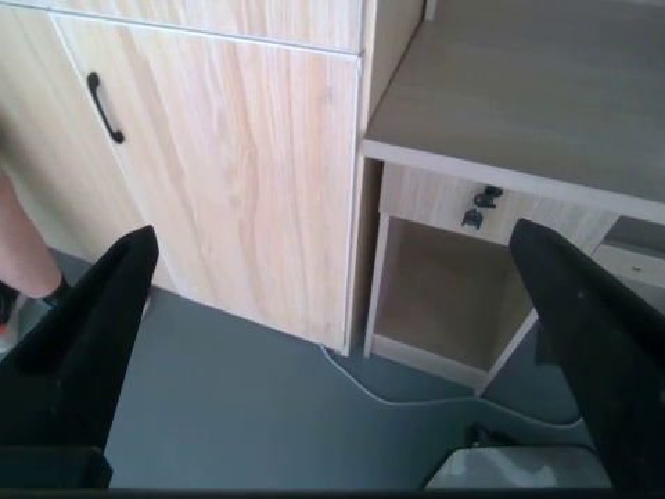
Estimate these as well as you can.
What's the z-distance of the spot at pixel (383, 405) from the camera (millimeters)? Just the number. 1000
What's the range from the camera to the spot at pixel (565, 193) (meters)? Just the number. 0.528
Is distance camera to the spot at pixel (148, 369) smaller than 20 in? nope
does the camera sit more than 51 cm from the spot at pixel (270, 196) yep
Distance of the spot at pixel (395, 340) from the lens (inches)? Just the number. 37.9
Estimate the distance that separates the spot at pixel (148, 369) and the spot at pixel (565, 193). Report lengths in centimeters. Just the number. 92.3
